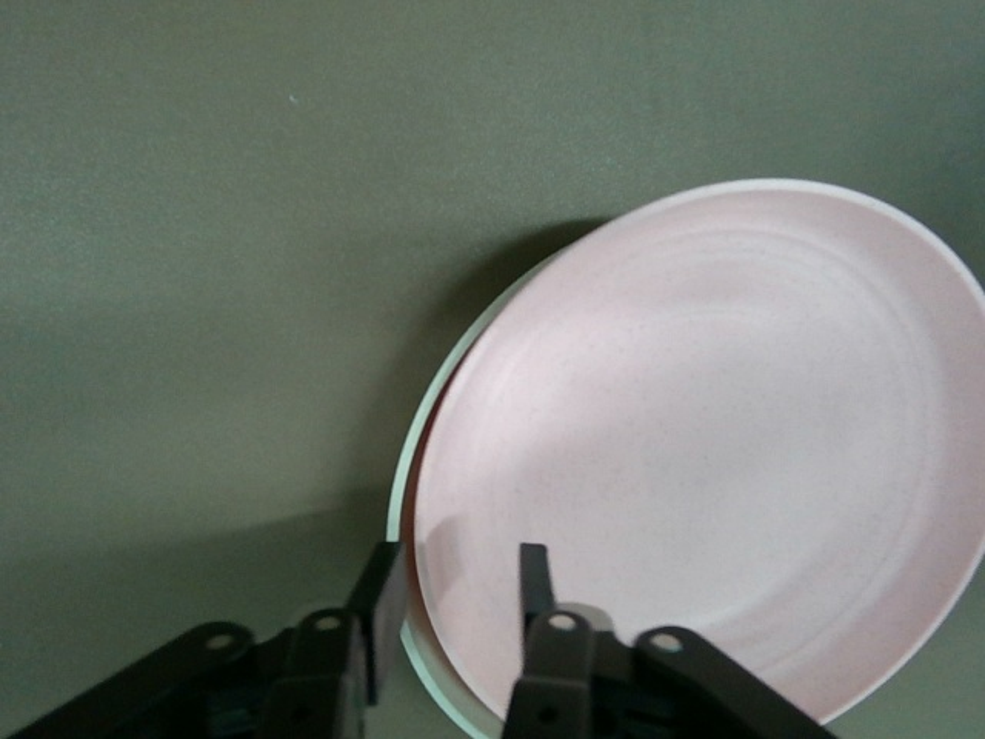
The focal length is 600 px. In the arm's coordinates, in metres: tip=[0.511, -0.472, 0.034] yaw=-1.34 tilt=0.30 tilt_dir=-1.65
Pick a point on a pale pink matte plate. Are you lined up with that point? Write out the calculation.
Pale pink matte plate: pixel (727, 404)
Spot straight below the gripper: (451, 583)
Error right in the picture ≈ 0.100 m
Error up in the picture ≈ 0.042 m
Picture right, in the arm's axes = (cos(yaw), sin(yaw)) = (cos(-1.34), sin(-1.34)) = (0.229, -0.973)
Picture up, in the arm's axes = (-sin(yaw), cos(yaw)) = (0.973, 0.229)
Move = error right × picture right + error up × picture up = 0.100 × (0.229, -0.973) + 0.042 × (0.973, 0.229) = (0.064, -0.088) m
Goal = tip + move = (0.511, -0.472) + (0.064, -0.088) = (0.575, -0.560) m
Length of the move = √(0.064² + (-0.088)²) = 0.109 m
Lined up (within 0.02 m)? 0.109 ≥ 0.02, so no
